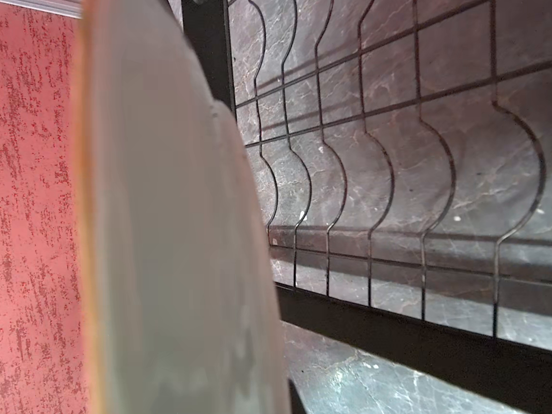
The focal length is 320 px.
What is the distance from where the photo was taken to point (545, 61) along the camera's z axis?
159 millimetres

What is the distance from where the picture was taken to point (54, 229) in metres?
0.621

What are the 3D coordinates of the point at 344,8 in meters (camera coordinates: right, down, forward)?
(0.044, -0.124, 0.226)

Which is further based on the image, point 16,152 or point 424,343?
point 16,152

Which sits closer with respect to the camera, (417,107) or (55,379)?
(417,107)

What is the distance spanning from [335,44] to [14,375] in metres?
0.742

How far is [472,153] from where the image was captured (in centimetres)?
18.7

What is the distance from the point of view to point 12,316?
0.562 m

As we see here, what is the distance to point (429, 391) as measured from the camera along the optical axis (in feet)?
0.763

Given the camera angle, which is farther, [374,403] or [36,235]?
[36,235]

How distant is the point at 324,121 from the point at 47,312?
0.655 m

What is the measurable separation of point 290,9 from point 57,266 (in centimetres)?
63.5

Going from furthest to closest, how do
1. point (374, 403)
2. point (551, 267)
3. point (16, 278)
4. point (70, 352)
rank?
point (70, 352) → point (16, 278) → point (374, 403) → point (551, 267)

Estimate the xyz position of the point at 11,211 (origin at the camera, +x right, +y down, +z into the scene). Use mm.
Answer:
(-509, 7, 576)

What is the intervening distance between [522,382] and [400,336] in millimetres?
57

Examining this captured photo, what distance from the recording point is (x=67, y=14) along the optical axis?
664 millimetres

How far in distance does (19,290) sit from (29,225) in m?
0.119

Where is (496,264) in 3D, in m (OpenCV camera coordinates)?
(0.108, 0.027, 0.173)

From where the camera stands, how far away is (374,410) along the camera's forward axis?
0.874ft

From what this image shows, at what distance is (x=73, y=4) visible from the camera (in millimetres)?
668

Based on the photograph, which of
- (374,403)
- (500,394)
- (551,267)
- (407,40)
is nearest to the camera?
(500,394)

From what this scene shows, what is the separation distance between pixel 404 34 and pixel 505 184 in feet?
0.317

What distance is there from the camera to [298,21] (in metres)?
0.256
